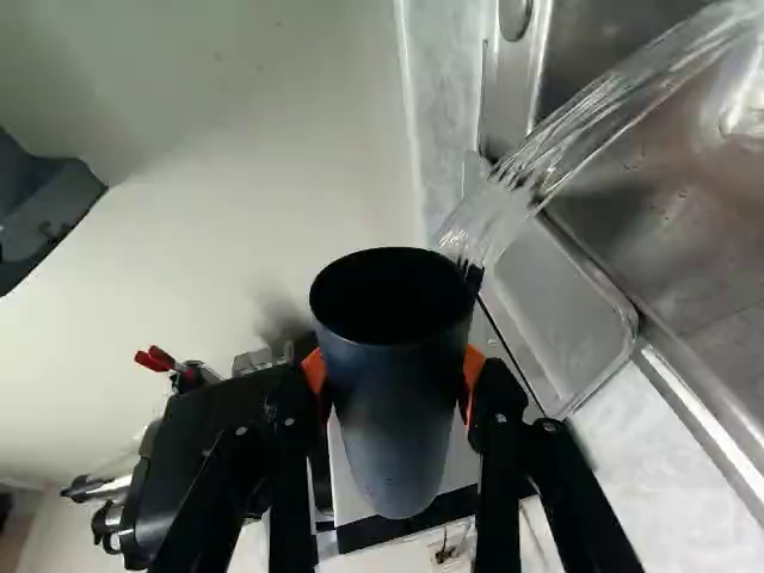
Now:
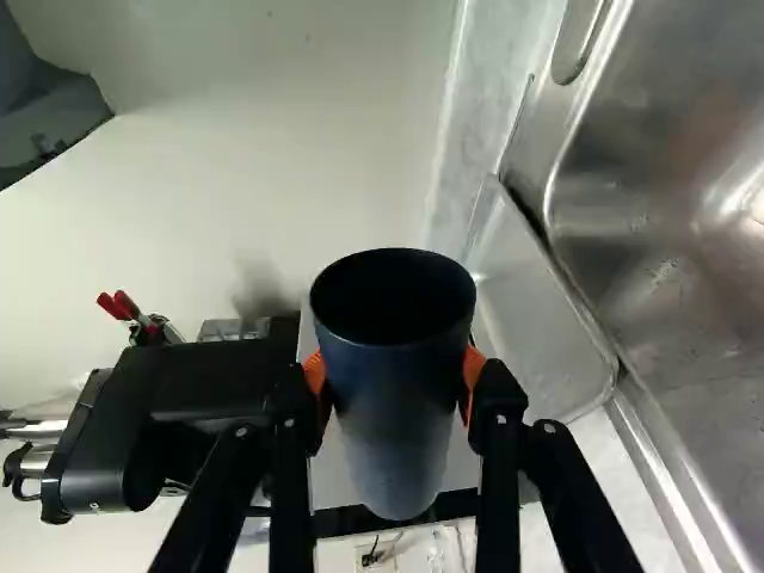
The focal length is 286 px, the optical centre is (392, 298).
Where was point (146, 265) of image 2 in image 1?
[171, 317]
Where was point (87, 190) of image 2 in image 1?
[102, 261]
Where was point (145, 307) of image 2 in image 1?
[178, 356]
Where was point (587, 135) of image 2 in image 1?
[554, 85]
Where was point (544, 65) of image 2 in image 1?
[494, 26]
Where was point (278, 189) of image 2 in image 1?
[270, 217]
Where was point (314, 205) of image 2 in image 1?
[307, 225]
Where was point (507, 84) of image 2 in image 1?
[463, 56]
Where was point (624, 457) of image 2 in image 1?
[667, 410]
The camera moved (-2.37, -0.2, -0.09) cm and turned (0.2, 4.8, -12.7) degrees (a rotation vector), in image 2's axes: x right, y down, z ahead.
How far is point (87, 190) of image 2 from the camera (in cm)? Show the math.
In image 1: (102, 261)
Lens distortion: too large to triangulate
Depth by eye ≈ 42.3 cm
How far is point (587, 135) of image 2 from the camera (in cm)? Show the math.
In image 1: (554, 85)
Lens distortion: small
With the camera's turn undone = (554, 85) rotated by (-0.2, -4.8, 12.7) degrees = (563, 133)
Shift in x = 563 − 587 = -24 px
Pixels from centre = 563 − 392 = 171 px
Depth = (focal length × move right − pixels from centre × move ahead) ÷ shift = (286 × (-2.37) − 171 × (-0.09)) ÷ (-24) = (-677.82 − (-15.39)) ÷ (-24) = -662.43 ÷ (-24) = 27.6 cm
